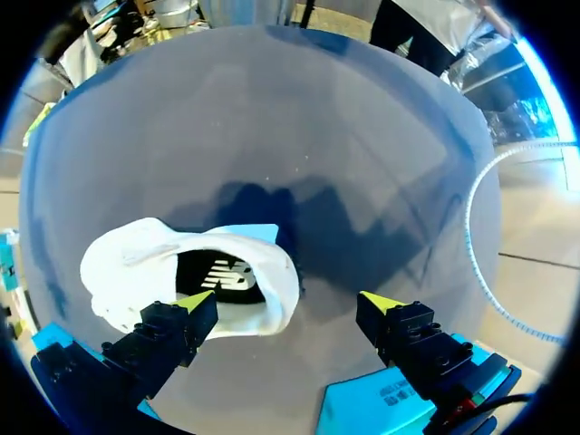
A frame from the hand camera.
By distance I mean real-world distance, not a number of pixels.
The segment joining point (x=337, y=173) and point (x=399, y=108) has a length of 7.1 inches.
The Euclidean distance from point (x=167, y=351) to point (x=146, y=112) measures 11.7 inches.
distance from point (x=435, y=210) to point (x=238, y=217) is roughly 12.0 inches
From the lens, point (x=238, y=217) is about 8.4 inches away.
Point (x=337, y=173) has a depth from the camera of 8.9 inches.
